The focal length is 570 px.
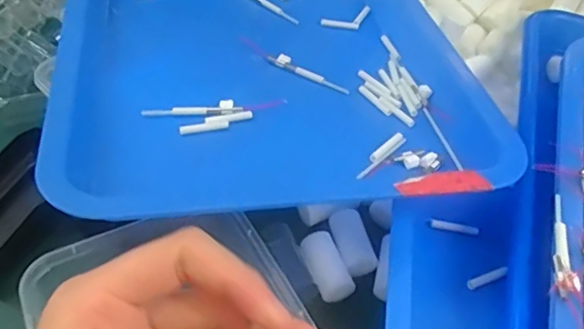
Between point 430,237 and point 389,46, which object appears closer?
point 430,237

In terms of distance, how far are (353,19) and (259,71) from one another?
111 mm

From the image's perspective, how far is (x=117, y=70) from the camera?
1.196 ft

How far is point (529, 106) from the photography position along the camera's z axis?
1.280 feet

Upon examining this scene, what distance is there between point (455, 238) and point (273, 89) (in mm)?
154

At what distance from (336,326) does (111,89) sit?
20.1 centimetres

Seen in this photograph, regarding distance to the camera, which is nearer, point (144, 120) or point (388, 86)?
point (144, 120)

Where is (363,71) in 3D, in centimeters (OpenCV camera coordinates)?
(5.1, -6.6, 40.6)

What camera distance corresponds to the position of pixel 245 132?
357 millimetres

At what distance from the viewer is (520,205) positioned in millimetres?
332

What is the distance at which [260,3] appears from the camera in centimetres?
47.2

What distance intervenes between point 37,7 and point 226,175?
11.92 inches

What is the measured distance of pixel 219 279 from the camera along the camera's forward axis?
0.596 feet

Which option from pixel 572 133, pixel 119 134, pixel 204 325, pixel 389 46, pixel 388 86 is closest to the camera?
pixel 204 325

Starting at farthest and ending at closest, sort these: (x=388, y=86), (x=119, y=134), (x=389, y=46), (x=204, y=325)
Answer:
(x=389, y=46) → (x=388, y=86) → (x=119, y=134) → (x=204, y=325)

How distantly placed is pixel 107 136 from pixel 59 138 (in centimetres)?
3.1

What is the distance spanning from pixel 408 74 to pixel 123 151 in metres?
0.210

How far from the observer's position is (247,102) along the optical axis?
0.375 meters

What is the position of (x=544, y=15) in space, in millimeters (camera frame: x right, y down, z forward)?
(197, -117, 448)

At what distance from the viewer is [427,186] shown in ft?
0.970

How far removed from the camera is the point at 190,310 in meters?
0.197

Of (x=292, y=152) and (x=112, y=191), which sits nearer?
(x=112, y=191)

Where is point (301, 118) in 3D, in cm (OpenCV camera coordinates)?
(0.6, -3.0, 37.3)
